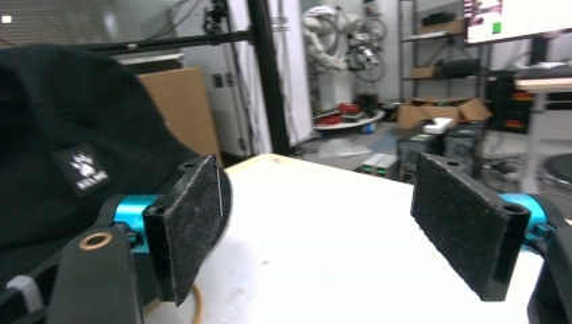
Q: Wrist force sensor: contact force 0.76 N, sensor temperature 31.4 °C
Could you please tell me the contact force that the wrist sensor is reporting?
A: 0.76 N
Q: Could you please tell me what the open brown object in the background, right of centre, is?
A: A cardboard box
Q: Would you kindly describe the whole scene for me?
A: A gripper with two dark pads is held open over a pale tabletop, with a dark fabric item bearing a small logo patch on the left. Behind the table is a cluttered, blurry workspace with boxes, shelves and assorted equipment.
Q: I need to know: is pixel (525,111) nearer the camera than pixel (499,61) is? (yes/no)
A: yes
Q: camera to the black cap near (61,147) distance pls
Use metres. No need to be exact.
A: 0.2
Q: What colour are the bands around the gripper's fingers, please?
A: The bands are bright blue, close to cyan.
